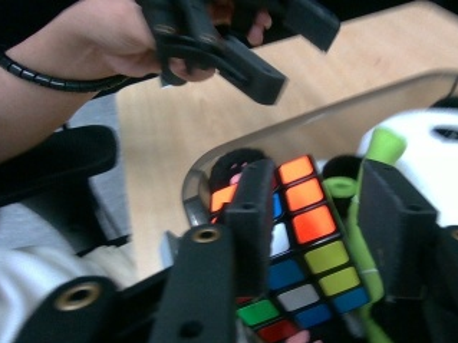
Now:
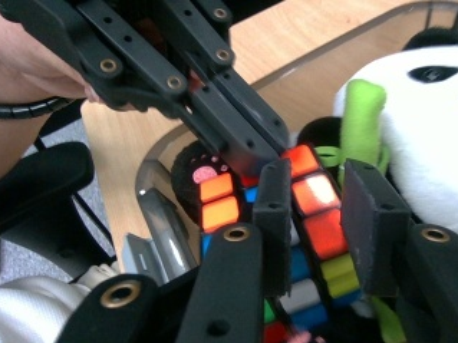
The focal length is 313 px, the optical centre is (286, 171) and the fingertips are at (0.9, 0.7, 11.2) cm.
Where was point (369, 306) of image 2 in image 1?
[358, 321]
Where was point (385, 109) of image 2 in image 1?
[403, 157]
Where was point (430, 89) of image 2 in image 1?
[448, 146]
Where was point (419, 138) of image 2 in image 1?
[433, 185]
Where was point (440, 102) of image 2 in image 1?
[455, 159]
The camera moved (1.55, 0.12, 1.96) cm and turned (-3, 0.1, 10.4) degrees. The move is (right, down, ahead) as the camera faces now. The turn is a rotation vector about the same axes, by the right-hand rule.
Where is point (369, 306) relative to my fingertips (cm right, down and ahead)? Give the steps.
In image 1: (358, 321)
Lens distortion: small
Without the rotation = (358, 321) rotated by (3, -0.1, -10.4) degrees = (380, 286)
Parallax in y = 286 - 306 = -20 px
Pixels from centre = 286 - 171 = 115 px
Depth = (focal length * move down - pixels from centre * move ahead) / parallax = (313 * 0.12 - 115 * 1.96) / (-20) = (37.56 - 225.4) / (-20) = -187.84 / (-20) = 9.4 cm
Right of the camera = (x - centre x) * depth / focal length = (369 - 286) * 9.4 / 313 = 2.5 cm
Down from the camera = (y - centre y) * depth / focal length = (306 - 171) * 9.4 / 313 = 4.1 cm
From the fingertips = (right, down, depth) - fingertips = (2.5, 4.1, 9.4) - (0.9, 0.7, 11.2) = (1.6, 3.4, -1.8) cm
Between the fingers? no
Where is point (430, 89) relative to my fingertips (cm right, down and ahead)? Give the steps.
In image 1: (448, 146)
Lens distortion: small
Without the rotation = (448, 146) rotated by (3, -0.1, -10.4) degrees = (440, 100)
Parallax in y = 100 - 89 = 11 px
Pixels from centre = 100 - 171 = -71 px
Depth = (focal length * move down - pixels from centre * move ahead) / parallax = (313 * 0.12 - (-71) * 1.96) / 11 = (37.56 - (-139.16)) / 11 = 176.72 / 11 = 16.1 cm
Right of the camera = (x - centre x) * depth / focal length = (430 - 286) * 16.1 / 313 = 7.4 cm
Down from the camera = (y - centre y) * depth / focal length = (89 - 171) * 16.1 / 313 = -4.2 cm
From the fingertips = (right, down, depth) - fingertips = (7.4, -4.2, 16.1) - (0.9, 0.7, 11.2) = (6.5, -4.9, 4.9) cm
Between the fingers? no
